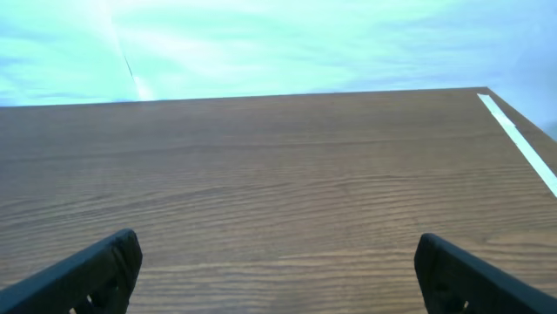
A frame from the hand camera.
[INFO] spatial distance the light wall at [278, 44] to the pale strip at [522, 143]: 49.5 centimetres
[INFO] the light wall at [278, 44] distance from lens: 56.3 centimetres
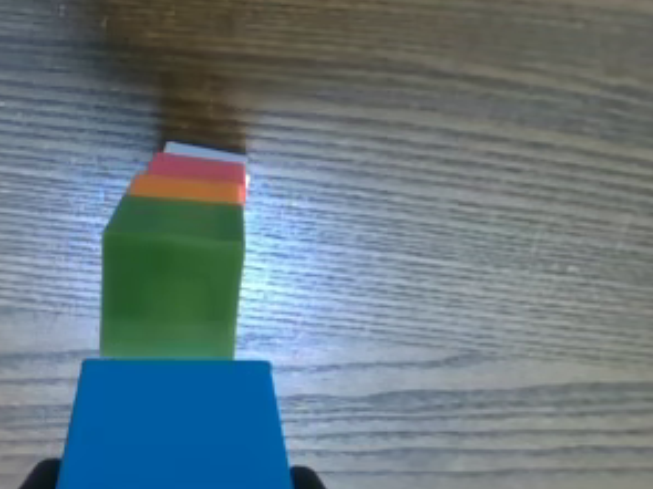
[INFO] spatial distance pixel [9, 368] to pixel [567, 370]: 19.5 centimetres
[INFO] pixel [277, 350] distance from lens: 25.3 centimetres
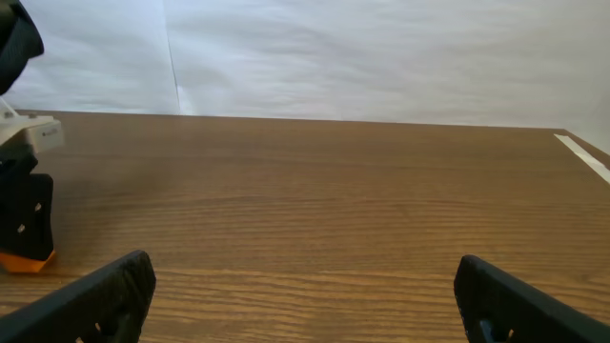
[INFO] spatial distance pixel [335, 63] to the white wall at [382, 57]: 8.7 centimetres
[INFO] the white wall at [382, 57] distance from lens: 57.7 centimetres
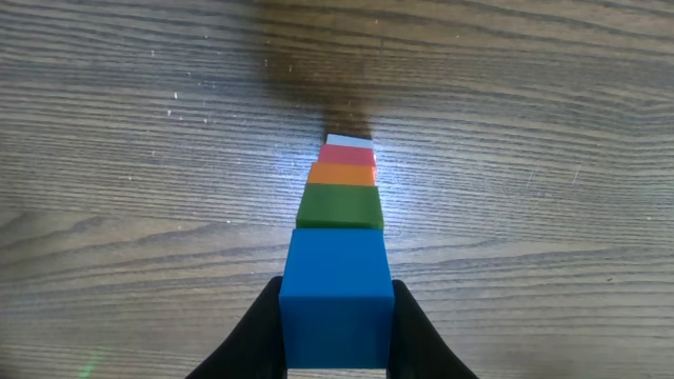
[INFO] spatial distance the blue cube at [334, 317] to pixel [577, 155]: 19.0 centimetres
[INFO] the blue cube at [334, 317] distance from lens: 7.7 centimetres
